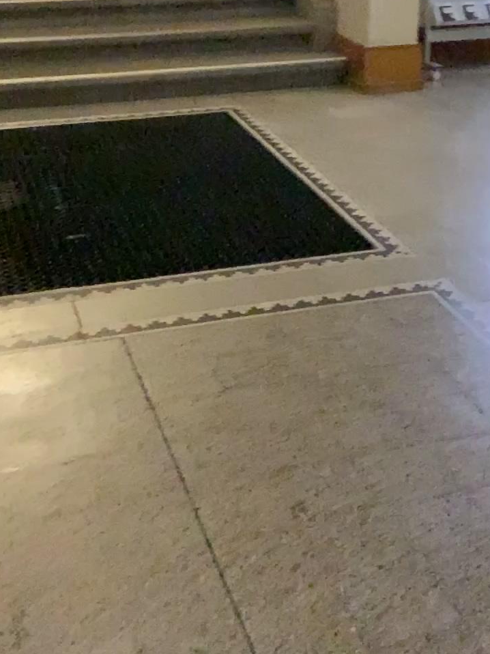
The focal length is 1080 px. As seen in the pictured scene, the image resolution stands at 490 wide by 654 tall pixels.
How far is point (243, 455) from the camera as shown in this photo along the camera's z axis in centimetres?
263

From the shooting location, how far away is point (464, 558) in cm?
229

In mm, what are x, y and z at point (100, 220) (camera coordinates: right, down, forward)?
(-541, -402, 4059)

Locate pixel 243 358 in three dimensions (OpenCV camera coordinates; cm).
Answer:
(0, 9, 307)

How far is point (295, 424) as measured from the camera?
2.75 metres

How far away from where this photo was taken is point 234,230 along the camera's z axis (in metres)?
3.96

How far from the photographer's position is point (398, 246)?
3.82 m

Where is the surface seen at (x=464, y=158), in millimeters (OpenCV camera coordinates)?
(971, -741, 4716)

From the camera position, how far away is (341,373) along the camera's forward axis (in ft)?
9.80

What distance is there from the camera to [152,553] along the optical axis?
2.32 m

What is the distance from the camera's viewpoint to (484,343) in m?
3.14

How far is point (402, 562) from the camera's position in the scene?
2.27 metres
